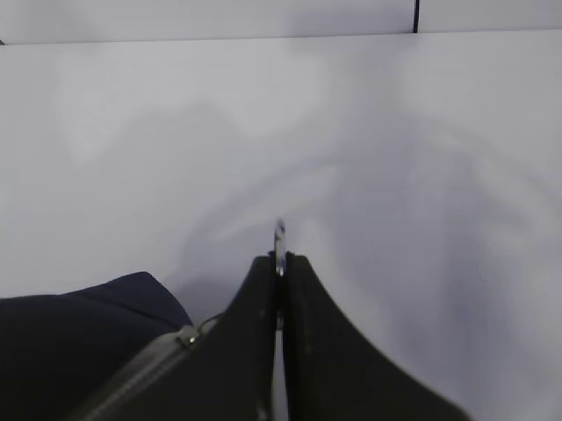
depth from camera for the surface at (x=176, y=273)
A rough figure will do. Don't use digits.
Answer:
twenty-seven centimetres
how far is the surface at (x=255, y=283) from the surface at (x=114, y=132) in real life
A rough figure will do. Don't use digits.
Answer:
twenty-eight centimetres
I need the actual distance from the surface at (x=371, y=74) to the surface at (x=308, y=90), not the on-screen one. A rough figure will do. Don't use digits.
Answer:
five centimetres
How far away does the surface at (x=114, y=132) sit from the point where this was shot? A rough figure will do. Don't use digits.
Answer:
thirty-four centimetres
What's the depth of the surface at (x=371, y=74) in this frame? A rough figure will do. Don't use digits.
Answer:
thirty-one centimetres
